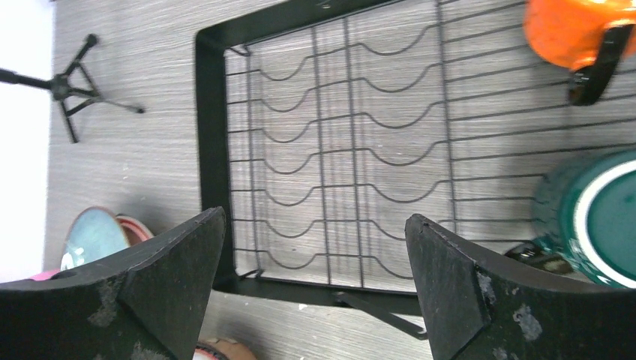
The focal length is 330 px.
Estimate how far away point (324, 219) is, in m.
0.34
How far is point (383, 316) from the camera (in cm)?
23.2
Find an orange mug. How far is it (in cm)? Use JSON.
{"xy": [577, 30], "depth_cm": 19.9}
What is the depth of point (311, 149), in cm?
34.8
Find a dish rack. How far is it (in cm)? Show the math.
Location: (385, 112)
Edge pixels: (199, 160), (564, 160)
Apparent size = 564 − 199 = 365 px
Physical size ≈ 34.2 cm
Distance = focal length × physical size / apparent size = 330 × 34.2 / 365 = 30.9 cm
